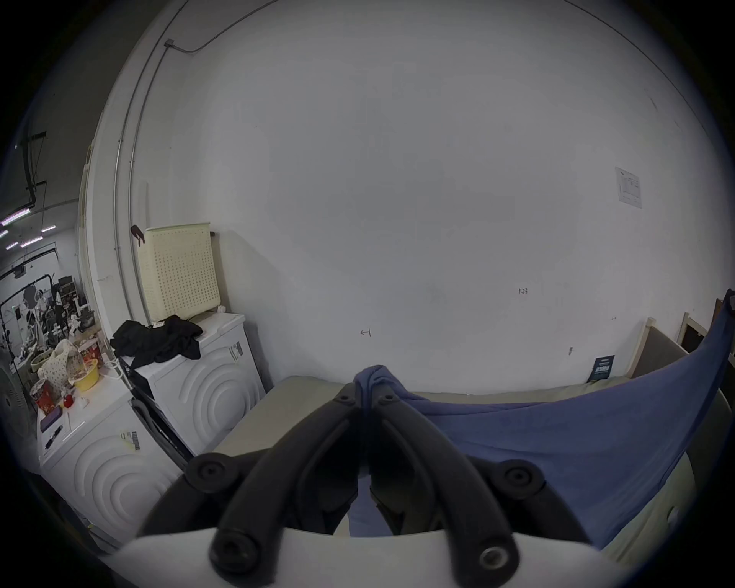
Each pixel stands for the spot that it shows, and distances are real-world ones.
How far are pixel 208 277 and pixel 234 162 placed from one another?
0.612 m

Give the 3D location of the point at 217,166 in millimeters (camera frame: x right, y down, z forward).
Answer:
(-835, -713, 878)

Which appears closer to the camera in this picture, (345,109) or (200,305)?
(345,109)

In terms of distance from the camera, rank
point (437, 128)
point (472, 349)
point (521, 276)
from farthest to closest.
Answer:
point (472, 349)
point (521, 276)
point (437, 128)

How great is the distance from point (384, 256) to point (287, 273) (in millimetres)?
449

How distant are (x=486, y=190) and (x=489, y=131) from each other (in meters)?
0.242

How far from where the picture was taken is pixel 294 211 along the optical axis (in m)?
0.847

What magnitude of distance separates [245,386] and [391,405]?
3.634 ft

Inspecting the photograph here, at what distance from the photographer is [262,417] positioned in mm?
728

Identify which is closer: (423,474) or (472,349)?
(423,474)

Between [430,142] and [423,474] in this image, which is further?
[430,142]

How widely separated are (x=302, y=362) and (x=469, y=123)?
130.7 cm

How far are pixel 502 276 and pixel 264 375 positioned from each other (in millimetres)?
1367

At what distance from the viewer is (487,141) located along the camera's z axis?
58.0 centimetres

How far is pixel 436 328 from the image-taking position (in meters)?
0.829

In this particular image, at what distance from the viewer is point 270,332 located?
1072 millimetres

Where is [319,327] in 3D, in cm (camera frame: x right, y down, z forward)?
(-22.5, 14.8, 97.5)

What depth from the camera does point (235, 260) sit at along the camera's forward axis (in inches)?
39.72

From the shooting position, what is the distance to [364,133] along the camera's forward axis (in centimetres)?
68.4

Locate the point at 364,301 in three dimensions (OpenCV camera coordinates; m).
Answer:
(-0.014, 0.028, 0.880)

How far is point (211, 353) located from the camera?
2.406 feet

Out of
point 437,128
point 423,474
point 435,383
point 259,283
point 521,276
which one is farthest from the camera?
point 259,283

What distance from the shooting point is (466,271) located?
2.430ft
